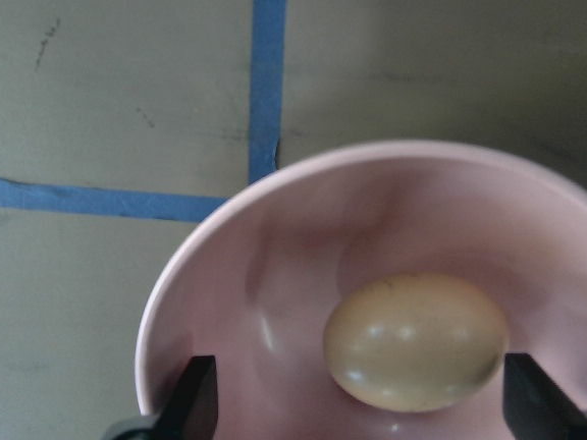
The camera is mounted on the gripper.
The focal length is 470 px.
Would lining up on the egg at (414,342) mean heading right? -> yes
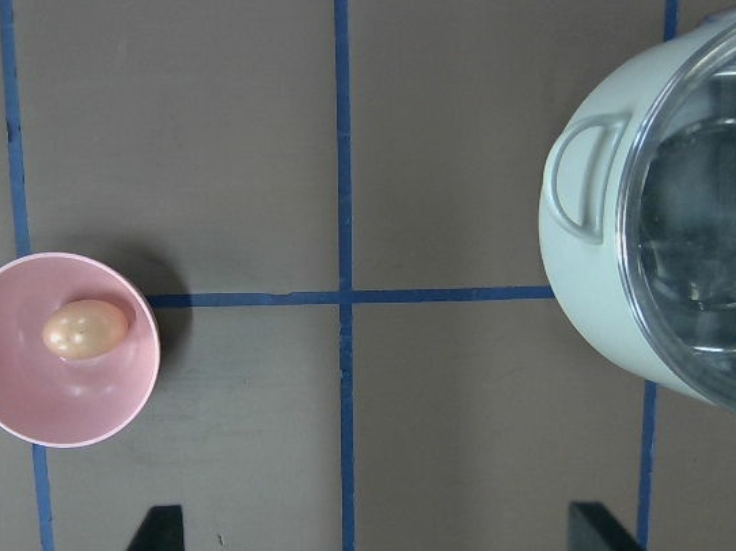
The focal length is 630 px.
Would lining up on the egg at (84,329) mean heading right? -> no
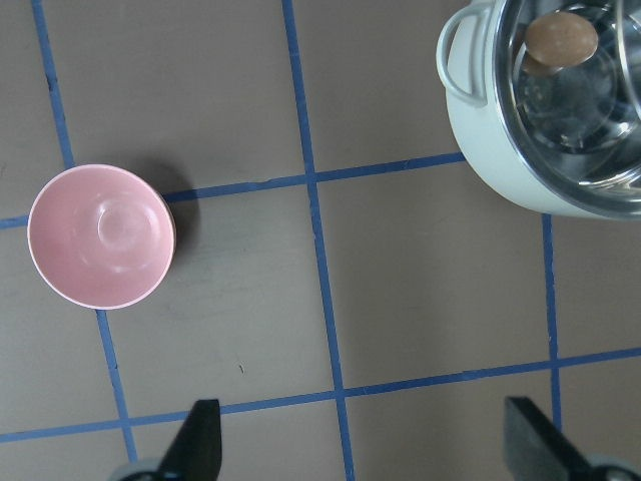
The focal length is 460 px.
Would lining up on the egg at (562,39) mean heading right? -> yes
